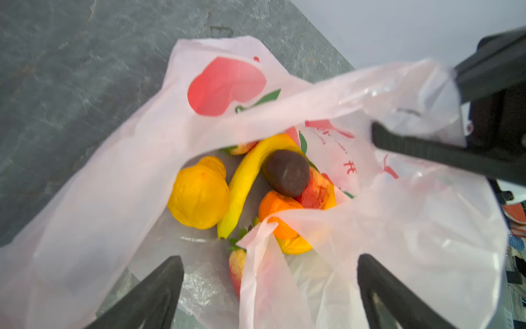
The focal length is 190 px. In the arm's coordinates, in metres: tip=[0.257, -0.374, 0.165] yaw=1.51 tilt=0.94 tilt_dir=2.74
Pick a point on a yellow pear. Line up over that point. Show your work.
Yellow pear: pixel (199, 193)
Where the gripper would land: (214, 254)
Offset right in the picture ≈ -0.030 m
Offset up in the picture ≈ 0.049 m
Picture right, in the arm's axes = (cos(yaw), sin(yaw)) = (cos(1.51), sin(1.51)) = (0.061, 0.998)
Picture up, in the arm's axes = (-sin(yaw), cos(yaw)) = (-0.998, 0.061)
Move = offset right * picture right + offset up * picture up = -0.030 * (0.061, 0.998) + 0.049 * (-0.998, 0.061) = (-0.051, -0.027) m
New position = tip + move = (0.257, -0.374) + (-0.051, -0.027) = (0.206, -0.401) m
Length of the move = sqrt((-0.051)^2 + (-0.027)^2) = 0.058 m
Lined up before moving (within 0.02 m)? 0.058 >= 0.02, so no
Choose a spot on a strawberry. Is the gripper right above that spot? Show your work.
Strawberry: pixel (237, 267)
Where the gripper would land: (214, 254)
Offset right in the picture ≈ 0.022 m
Offset up in the picture ≈ -0.011 m
Picture right, in the arm's axes = (cos(yaw), sin(yaw)) = (cos(1.51), sin(1.51)) = (0.061, 0.998)
Picture up, in the arm's axes = (-sin(yaw), cos(yaw)) = (-0.998, 0.061)
Move = offset right * picture right + offset up * picture up = 0.022 * (0.061, 0.998) + (-0.011) * (-0.998, 0.061) = (0.012, 0.021) m
New position = tip + move = (0.257, -0.374) + (0.012, 0.021) = (0.269, -0.353) m
Length of the move = sqrt(0.012^2 + 0.021^2) = 0.024 m
Lined up (within 0.02 m)? 0.024 >= 0.02, so no
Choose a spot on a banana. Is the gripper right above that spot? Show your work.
Banana: pixel (247, 176)
Where the gripper would land: (214, 254)
Offset right in the picture ≈ 0.024 m
Offset up in the picture ≈ 0.082 m
Picture right, in the arm's axes = (cos(yaw), sin(yaw)) = (cos(1.51), sin(1.51)) = (0.061, 0.998)
Picture up, in the arm's axes = (-sin(yaw), cos(yaw)) = (-0.998, 0.061)
Move = offset right * picture right + offset up * picture up = 0.024 * (0.061, 0.998) + 0.082 * (-0.998, 0.061) = (-0.080, 0.029) m
New position = tip + move = (0.257, -0.374) + (-0.080, 0.029) = (0.177, -0.345) m
Length of the move = sqrt((-0.080)^2 + 0.029^2) = 0.085 m
Lined up (within 0.02 m)? 0.085 >= 0.02, so no
